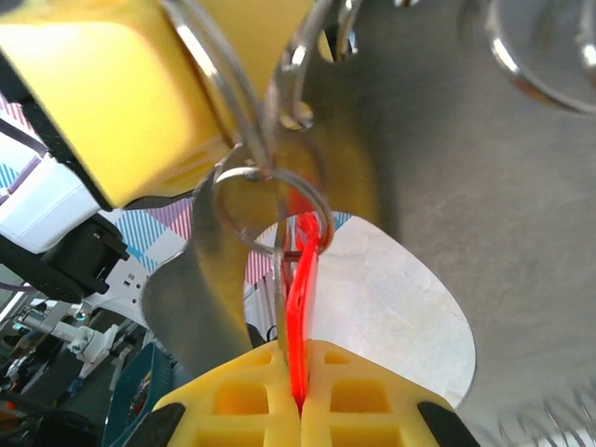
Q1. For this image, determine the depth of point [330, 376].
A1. Looks like 73 mm.

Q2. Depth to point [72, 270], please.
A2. About 400 mm from the camera.

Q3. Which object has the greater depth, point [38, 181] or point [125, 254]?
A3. Point [125, 254].

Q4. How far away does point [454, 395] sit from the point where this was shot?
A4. 402 mm or so.

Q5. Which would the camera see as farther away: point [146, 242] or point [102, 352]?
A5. The farther one is point [102, 352].

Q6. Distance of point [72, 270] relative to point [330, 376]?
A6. About 413 mm, straight-line.

